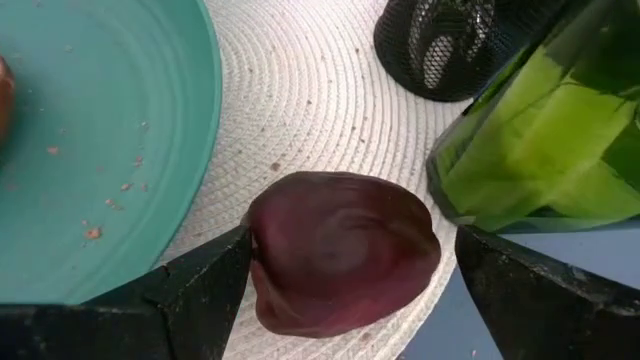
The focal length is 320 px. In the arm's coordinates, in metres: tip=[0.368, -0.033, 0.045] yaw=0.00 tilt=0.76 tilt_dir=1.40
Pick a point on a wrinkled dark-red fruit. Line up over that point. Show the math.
Wrinkled dark-red fruit: pixel (342, 251)
Spot straight below the gripper: (353, 237)
Offset right in the image ~ -0.005 m
Offset up in the image ~ -0.006 m
Image right, in the arm's axes = (cos(yaw), sin(yaw)) = (cos(0.00), sin(0.00)) = (1.000, 0.000)
Image up, in the arm's axes = (-sin(yaw), cos(yaw)) = (0.000, 1.000)
Move = offset right * image right + offset up * image up = -0.005 * (1.000, 0.000) + (-0.006) * (0.000, 1.000) = (-0.005, -0.006) m
Goal = tip + move = (0.368, -0.033) + (-0.005, -0.006) = (0.363, -0.039) m
Length of the move = sqrt((-0.005)**2 + (-0.006)**2) = 0.008 m
Lined up to begin with (within 0.02 m)? 0.008 < 0.02, so yes
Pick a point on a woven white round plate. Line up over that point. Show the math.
Woven white round plate: pixel (301, 100)
Spot straight below the gripper: (353, 237)
Offset right in the image ~ -0.015 m
Offset up in the image ~ 0.087 m
Image right, in the arm's axes = (cos(yaw), sin(yaw)) = (cos(0.00), sin(0.00)) = (1.000, 0.000)
Image up, in the arm's axes = (-sin(yaw), cos(yaw)) = (0.000, 1.000)
Move = offset right * image right + offset up * image up = -0.015 * (1.000, 0.000) + 0.087 * (0.000, 1.000) = (-0.015, 0.087) m
Goal = tip + move = (0.368, -0.033) + (-0.015, 0.087) = (0.353, 0.054) m
Length of the move = sqrt((-0.015)**2 + 0.087**2) = 0.088 m
Lined up to begin with (within 0.02 m)? 0.088 >= 0.02, so no
